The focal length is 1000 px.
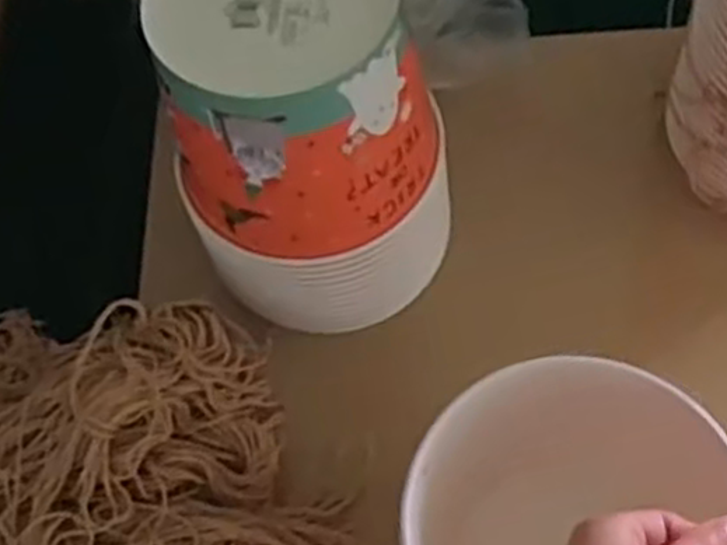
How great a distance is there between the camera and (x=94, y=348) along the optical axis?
0.594 meters

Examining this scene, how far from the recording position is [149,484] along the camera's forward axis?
560 mm

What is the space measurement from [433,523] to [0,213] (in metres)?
0.485

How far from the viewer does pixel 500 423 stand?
48.0cm

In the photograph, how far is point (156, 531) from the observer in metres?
0.561

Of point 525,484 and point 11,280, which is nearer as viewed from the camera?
point 525,484

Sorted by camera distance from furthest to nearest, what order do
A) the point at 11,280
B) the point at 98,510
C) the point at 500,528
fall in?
the point at 11,280
the point at 98,510
the point at 500,528

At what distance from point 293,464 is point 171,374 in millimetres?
142

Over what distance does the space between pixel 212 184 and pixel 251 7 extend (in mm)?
98

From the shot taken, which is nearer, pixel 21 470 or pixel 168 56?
pixel 168 56

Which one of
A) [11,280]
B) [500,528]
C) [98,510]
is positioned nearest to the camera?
[500,528]

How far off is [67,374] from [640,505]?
32.5cm

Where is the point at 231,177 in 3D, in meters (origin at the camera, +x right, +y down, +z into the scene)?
(-0.069, -0.050, 0.534)

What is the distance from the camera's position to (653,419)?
0.474 meters

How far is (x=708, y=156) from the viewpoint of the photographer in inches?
25.95

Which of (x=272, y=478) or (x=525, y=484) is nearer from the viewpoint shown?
(x=525, y=484)

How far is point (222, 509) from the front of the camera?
58.2 cm

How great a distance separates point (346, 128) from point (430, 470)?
0.174m

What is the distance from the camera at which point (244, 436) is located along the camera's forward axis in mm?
596

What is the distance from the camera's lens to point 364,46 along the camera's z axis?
49.0cm

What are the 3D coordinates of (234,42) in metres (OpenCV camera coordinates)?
(-0.063, -0.114, 0.501)

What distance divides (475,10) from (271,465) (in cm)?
36.7

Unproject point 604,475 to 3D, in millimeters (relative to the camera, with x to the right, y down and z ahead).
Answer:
(115, 97, 473)
